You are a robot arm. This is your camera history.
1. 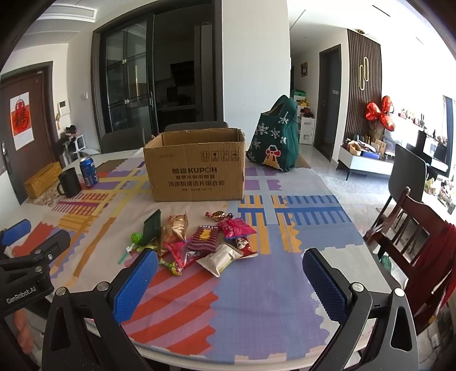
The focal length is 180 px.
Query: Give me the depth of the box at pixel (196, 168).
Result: Approximately 378 millimeters.
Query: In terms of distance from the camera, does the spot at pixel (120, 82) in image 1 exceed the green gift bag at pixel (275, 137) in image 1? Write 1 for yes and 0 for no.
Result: 1
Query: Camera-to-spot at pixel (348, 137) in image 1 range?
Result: It's about 2083 millimeters away.
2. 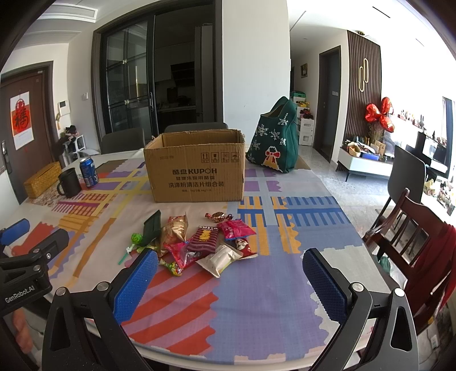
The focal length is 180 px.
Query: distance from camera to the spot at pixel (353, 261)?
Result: Its depth is about 258 millimeters.
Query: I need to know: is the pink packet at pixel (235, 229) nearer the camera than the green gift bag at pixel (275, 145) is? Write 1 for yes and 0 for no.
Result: 1
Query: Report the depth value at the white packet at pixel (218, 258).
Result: Estimated at 261 millimeters.
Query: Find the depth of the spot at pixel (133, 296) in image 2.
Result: Estimated at 70 millimeters.
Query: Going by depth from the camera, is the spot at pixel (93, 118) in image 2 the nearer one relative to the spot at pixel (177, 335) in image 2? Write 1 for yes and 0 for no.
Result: 0
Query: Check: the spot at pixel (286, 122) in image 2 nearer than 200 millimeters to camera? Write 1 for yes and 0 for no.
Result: 0
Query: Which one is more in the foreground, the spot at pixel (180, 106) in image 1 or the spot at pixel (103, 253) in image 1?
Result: The spot at pixel (103, 253) in image 1, it seems.
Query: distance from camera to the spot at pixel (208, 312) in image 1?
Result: Around 204 millimeters.
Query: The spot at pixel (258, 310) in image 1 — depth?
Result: Its depth is about 206 millimeters.
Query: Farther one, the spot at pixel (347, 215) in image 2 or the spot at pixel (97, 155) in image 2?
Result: My answer is the spot at pixel (347, 215) in image 2.
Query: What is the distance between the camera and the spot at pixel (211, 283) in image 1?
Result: Estimated at 245 millimeters.
